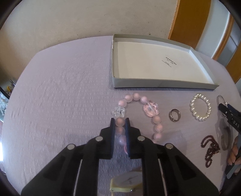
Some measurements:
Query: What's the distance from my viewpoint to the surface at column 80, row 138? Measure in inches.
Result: 4.6 inches
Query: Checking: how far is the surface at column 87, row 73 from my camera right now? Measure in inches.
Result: 7.1 inches
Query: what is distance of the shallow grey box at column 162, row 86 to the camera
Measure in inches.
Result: 6.1 inches
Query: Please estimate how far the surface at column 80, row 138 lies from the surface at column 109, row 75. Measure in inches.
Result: 4.8 inches
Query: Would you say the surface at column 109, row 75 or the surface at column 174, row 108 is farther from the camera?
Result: the surface at column 109, row 75
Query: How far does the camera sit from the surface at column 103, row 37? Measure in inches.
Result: 10.6 inches
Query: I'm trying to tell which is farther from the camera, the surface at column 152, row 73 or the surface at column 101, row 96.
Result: the surface at column 152, row 73
